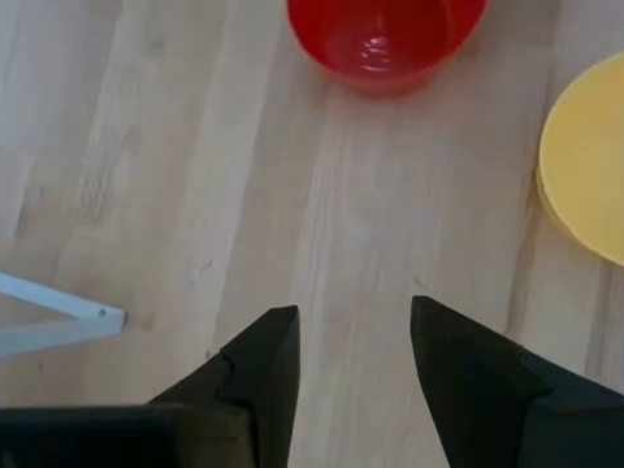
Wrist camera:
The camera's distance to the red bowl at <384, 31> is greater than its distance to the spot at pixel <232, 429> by 9.7 inches.
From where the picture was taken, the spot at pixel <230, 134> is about 12.3 inches away.
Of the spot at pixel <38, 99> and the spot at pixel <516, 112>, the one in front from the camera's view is the spot at pixel <516, 112>.
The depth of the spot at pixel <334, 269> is 11.2 inches.
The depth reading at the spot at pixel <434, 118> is 11.2 inches.
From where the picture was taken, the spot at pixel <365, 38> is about 11.8 inches away.
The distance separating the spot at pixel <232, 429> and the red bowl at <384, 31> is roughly 12.0 inches.
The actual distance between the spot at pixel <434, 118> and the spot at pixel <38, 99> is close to 12.6 inches.
